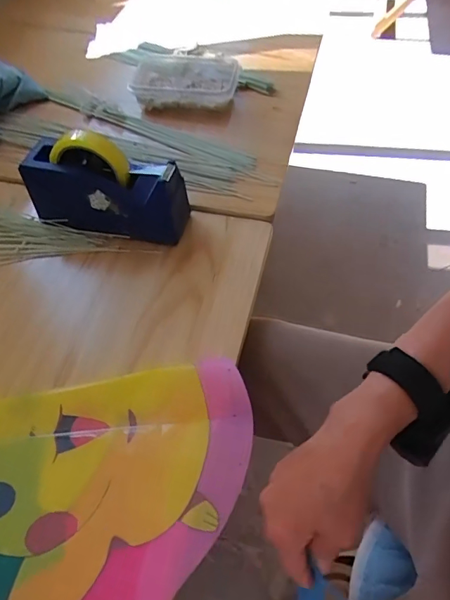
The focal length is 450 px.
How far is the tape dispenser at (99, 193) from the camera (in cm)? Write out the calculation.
Edge pixels: (19, 173), (190, 207)
True size ≈ 22.3 cm
Apparent size = √((190 − 19)² + (207 − 173)²) = 174 px
Depth = focal length × true size ÷ apparent size = 450 × 22.3 ÷ 174 = 57.7 cm
